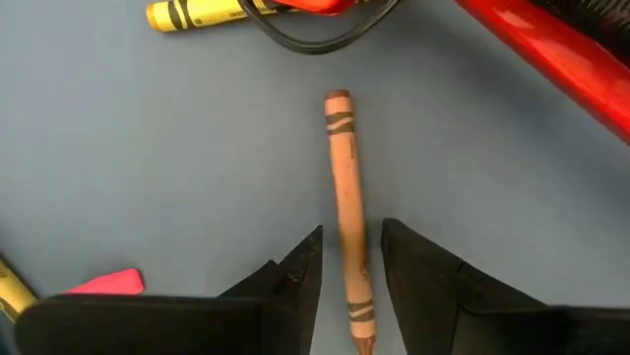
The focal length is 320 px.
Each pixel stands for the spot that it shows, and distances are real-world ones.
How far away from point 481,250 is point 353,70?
71 millimetres

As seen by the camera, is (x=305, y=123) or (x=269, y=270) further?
(x=305, y=123)

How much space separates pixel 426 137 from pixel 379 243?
0.121 feet

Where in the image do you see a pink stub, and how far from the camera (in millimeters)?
[103, 282], 105 millimeters

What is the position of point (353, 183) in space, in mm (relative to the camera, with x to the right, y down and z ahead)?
(11, 1, 99)

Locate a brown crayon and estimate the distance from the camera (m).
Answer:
(346, 217), 0.099 m

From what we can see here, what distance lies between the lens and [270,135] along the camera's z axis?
0.10 metres

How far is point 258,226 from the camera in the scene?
4.18 inches

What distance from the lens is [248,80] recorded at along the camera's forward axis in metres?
0.10

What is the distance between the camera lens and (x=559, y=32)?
0.247 ft

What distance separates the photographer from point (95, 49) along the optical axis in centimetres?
10.6

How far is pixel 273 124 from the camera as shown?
0.10 m

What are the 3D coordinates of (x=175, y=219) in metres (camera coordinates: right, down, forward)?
(-0.048, 0.013, 0.108)

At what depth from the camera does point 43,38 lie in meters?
0.11

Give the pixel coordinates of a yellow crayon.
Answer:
[202,12]

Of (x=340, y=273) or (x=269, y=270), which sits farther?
(x=340, y=273)

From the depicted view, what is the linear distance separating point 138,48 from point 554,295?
0.16 meters

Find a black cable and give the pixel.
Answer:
(313, 47)

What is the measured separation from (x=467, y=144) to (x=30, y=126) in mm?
147

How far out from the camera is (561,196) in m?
0.10
